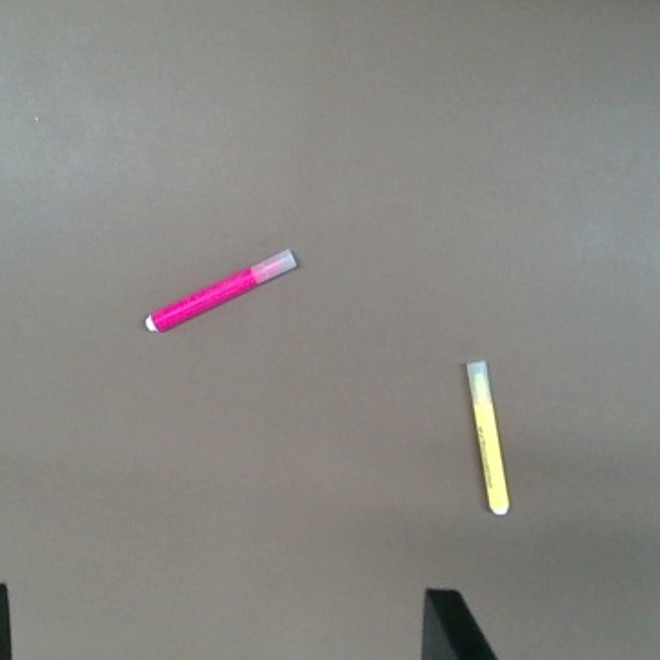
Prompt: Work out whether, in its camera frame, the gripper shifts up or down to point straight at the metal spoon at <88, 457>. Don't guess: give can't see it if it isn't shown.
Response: can't see it

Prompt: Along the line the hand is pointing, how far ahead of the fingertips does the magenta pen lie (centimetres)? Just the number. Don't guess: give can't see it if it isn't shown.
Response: 42.7

